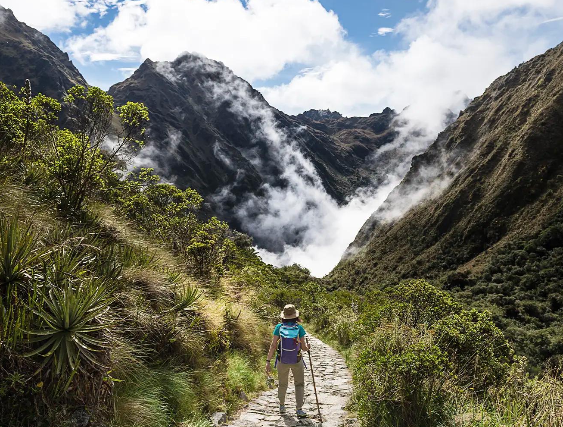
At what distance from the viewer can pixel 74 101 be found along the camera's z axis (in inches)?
322

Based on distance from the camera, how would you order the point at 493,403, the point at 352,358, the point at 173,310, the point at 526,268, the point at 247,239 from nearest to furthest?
the point at 493,403 → the point at 173,310 → the point at 352,358 → the point at 247,239 → the point at 526,268

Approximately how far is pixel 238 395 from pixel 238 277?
701 cm

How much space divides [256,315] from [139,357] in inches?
239

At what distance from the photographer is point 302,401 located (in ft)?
20.0

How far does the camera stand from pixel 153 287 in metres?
6.26

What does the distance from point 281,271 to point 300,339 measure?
4167 centimetres

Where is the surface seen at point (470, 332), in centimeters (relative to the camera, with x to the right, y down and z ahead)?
(320, 202, 571)

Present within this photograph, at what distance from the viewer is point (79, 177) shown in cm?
705

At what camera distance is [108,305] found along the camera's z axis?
4125 mm

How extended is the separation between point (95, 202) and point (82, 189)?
1640mm

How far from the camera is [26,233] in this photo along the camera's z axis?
152 inches

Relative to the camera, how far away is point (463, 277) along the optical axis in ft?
238

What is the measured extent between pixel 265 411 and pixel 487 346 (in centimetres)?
404

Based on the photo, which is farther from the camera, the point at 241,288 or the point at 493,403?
the point at 241,288

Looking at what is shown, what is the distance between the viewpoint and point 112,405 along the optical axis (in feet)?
13.2

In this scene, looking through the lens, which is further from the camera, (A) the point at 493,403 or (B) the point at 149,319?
(B) the point at 149,319

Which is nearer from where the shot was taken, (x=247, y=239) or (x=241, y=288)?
(x=241, y=288)

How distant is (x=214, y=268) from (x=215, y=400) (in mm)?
5525

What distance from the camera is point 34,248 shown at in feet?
13.5

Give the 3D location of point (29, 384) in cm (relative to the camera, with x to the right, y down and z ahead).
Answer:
(-227, 155, 324)

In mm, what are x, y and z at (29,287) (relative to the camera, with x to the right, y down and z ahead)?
(-2594, 763, 3719)

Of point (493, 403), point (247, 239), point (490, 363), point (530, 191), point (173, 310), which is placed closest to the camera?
point (493, 403)
